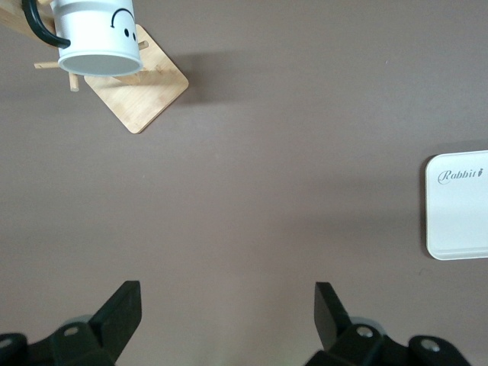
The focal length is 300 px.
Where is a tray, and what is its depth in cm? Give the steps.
Position in the image: (457, 221)
Endpoints: (454, 153), (454, 260)
Span in pixels = 260 - 153 = 107 px
True span ≈ 22.2 cm
Distance = focal length · true span / span in pixels = 300 · 22.2 / 107 = 62.2 cm
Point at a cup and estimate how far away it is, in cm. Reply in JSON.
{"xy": [95, 34], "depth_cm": 31.5}
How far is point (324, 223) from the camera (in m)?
0.623
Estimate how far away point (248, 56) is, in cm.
58.9
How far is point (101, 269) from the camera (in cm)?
66.5
